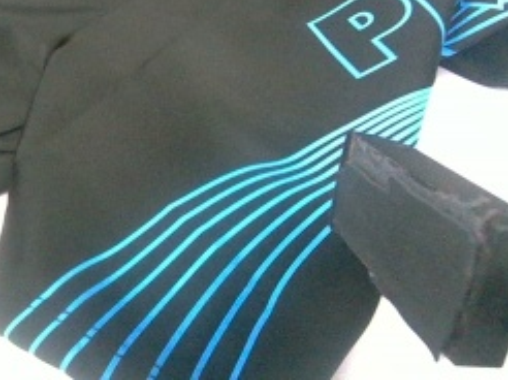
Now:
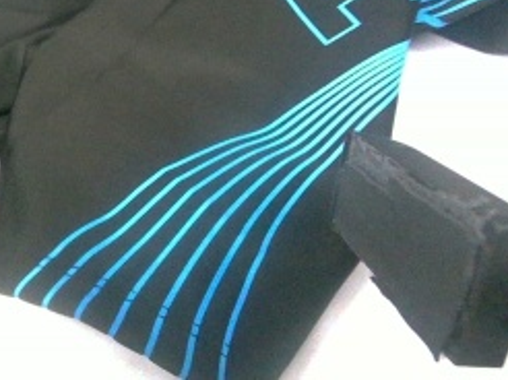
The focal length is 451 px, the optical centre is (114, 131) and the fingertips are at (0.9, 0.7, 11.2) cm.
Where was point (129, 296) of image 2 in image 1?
[119, 350]
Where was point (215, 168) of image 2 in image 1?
[230, 202]
